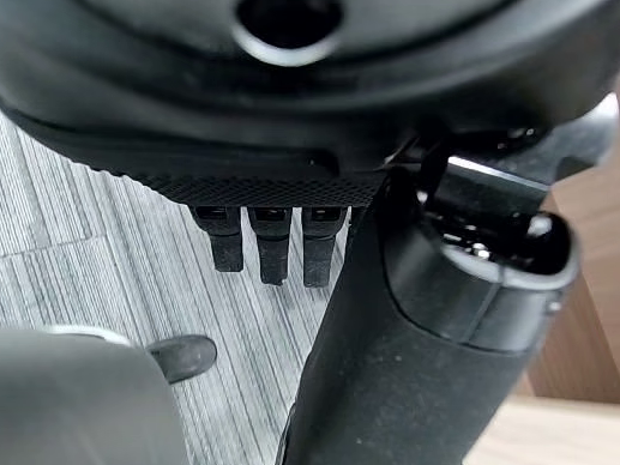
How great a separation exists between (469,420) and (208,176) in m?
0.067

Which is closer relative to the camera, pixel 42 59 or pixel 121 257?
pixel 42 59

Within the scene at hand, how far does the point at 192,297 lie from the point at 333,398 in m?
0.529

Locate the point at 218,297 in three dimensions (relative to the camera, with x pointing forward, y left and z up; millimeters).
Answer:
(569, 145, -105)

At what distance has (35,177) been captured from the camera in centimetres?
53.8

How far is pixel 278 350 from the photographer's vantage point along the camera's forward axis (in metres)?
0.575

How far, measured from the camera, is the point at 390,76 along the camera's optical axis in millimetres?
50

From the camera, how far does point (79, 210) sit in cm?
54.3

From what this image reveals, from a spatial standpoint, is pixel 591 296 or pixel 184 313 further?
pixel 591 296

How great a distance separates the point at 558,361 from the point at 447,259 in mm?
769

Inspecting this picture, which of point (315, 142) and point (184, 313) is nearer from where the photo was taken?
point (315, 142)

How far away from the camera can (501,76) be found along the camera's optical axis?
4.9cm

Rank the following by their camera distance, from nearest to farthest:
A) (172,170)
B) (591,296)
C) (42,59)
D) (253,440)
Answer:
1. (42,59)
2. (172,170)
3. (253,440)
4. (591,296)

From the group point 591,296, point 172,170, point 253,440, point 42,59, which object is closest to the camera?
point 42,59

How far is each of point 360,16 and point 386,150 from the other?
21 mm

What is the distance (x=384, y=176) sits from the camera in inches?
3.01

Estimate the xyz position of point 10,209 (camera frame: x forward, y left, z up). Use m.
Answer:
(0.516, 0.428, 0.033)

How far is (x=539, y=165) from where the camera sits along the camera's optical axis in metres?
0.058

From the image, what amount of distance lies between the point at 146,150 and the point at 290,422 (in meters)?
0.068

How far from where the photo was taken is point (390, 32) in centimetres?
4.7

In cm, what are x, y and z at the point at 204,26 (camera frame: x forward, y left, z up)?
(4.7, 1.3, 2.5)

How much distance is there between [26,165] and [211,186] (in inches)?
23.85

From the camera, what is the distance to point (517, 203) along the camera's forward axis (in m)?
0.059
